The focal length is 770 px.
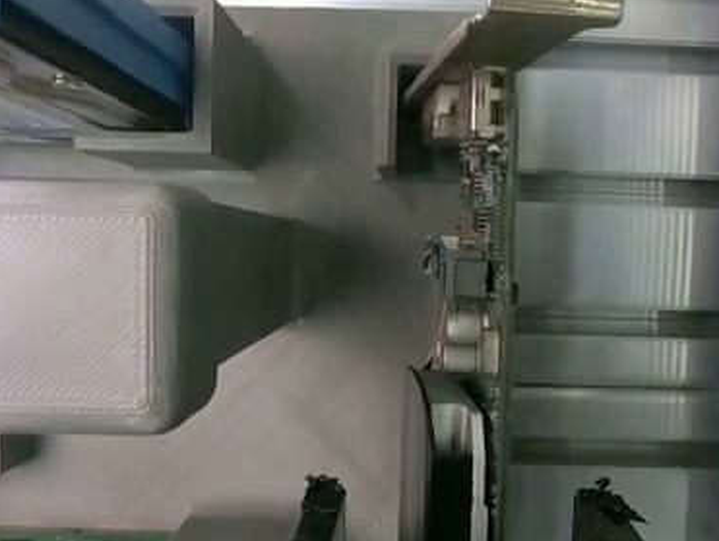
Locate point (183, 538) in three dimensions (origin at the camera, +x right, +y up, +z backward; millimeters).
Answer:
(-49, -75, -217)

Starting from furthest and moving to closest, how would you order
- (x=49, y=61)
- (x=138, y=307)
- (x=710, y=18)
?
(x=710, y=18)
(x=49, y=61)
(x=138, y=307)

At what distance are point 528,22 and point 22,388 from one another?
0.263 ft

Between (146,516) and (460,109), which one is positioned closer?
(460,109)

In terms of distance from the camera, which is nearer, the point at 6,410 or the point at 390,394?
the point at 6,410

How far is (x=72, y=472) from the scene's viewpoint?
0.23 m

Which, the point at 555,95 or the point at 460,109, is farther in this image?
the point at 555,95

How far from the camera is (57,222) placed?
3.37 inches

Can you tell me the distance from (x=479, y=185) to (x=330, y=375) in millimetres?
90

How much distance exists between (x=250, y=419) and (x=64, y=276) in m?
0.15

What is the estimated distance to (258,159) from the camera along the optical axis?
226mm

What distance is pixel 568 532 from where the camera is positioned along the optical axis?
0.748 ft

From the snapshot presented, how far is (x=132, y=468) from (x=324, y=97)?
0.405 feet

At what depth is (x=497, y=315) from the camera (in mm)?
146

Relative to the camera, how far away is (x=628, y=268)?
8.79 inches

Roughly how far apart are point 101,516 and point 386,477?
86 mm

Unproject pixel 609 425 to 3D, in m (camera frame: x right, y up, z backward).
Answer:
(0.076, -0.047, -0.226)

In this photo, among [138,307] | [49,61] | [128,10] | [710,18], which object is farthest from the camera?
[710,18]

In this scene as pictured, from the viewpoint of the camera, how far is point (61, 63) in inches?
5.18

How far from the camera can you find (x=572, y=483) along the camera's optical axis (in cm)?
22.7

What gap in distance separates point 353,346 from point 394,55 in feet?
0.29

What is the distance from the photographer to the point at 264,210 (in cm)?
22.7

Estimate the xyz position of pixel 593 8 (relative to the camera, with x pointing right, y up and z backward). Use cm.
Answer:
(3.2, 3.6, -10.1)
